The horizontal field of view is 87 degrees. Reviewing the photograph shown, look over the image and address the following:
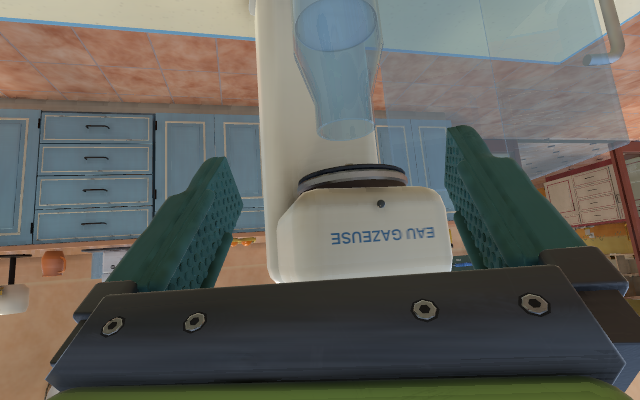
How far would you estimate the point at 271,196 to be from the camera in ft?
1.050

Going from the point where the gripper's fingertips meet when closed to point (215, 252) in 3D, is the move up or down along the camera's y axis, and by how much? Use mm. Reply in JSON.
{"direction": "down", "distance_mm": 34}

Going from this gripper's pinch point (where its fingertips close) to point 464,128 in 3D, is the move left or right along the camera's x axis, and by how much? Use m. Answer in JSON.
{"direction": "right", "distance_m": 0.050}

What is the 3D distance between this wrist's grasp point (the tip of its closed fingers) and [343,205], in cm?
6.0

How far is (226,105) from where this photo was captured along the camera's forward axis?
7.457 feet

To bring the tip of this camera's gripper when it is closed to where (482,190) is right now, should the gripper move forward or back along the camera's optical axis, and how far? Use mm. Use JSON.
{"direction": "back", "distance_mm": 52}

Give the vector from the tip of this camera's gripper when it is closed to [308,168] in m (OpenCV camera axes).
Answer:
(-0.018, -0.017, 0.172)

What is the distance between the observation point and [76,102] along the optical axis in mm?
2056

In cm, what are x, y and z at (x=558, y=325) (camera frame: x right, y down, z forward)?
(3.7, 2.0, 5.3)

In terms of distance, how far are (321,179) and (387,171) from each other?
0.045 metres

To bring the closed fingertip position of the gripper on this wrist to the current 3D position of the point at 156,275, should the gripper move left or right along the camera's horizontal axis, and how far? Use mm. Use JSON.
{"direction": "left", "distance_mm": 53}

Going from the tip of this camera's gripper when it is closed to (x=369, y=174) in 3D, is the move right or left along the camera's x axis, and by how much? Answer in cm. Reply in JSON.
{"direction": "right", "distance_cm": 2.6}

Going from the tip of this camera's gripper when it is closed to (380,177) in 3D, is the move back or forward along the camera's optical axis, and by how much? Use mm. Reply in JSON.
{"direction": "forward", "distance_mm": 75}

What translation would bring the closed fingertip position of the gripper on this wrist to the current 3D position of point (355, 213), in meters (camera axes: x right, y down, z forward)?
(0.015, 0.022, 0.057)

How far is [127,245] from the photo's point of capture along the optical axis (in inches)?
77.39

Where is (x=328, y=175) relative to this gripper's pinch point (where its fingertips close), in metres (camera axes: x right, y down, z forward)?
(-0.001, -0.003, 0.076)

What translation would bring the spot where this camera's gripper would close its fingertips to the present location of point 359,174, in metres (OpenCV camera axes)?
(0.019, -0.003, 0.072)

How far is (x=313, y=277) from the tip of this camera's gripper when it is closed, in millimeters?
77
